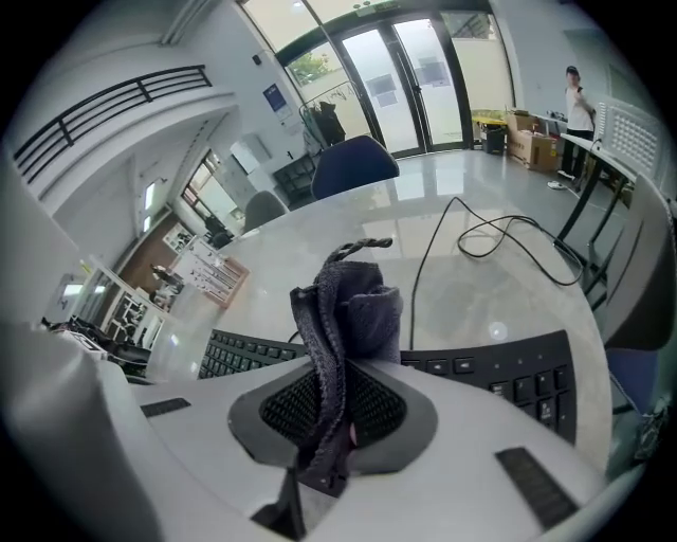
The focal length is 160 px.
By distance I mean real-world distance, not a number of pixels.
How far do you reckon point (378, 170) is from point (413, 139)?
266.3 centimetres
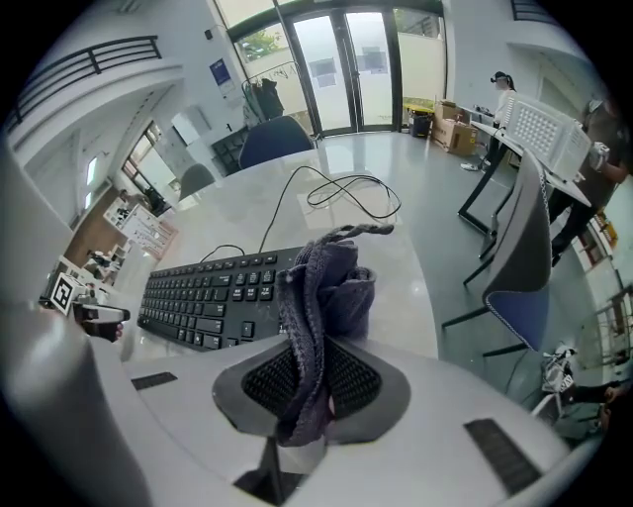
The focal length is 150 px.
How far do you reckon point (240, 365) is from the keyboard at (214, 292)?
14.5 centimetres
